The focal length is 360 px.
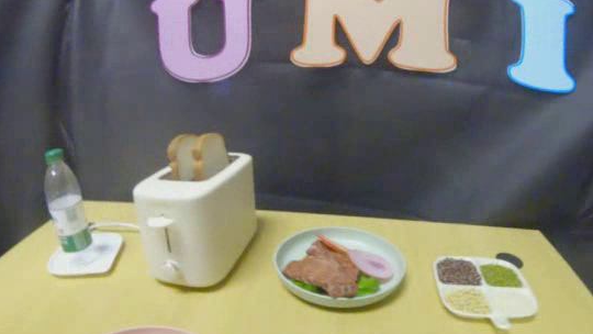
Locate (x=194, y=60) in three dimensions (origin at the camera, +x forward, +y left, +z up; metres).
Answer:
(0.789, 0.237, 0.294)

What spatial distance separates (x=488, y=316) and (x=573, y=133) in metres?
0.52

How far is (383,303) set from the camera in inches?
18.04

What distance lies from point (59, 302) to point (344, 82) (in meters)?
0.71

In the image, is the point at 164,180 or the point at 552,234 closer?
the point at 164,180

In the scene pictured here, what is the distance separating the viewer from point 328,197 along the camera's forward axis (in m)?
0.81

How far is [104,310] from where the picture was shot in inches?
17.17

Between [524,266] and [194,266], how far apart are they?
568 millimetres

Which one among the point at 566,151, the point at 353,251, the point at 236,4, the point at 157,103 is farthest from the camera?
the point at 157,103

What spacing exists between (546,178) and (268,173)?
0.63m

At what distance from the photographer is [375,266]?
0.52 meters

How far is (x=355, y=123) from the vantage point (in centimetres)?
76.0

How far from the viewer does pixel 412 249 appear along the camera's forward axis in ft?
2.00

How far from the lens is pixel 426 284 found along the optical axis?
503mm

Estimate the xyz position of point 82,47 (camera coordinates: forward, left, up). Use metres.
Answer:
(0.807, 0.583, 0.417)

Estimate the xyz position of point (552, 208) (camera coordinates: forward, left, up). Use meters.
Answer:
(0.658, -0.573, -0.072)

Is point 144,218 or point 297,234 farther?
point 297,234

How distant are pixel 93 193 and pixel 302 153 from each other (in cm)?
61.2

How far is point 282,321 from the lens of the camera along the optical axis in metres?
0.43

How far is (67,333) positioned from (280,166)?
584 mm

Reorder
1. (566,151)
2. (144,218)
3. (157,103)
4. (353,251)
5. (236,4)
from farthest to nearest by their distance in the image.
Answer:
(157,103)
(236,4)
(566,151)
(353,251)
(144,218)

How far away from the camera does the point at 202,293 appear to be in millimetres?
485

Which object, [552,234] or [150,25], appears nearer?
[552,234]
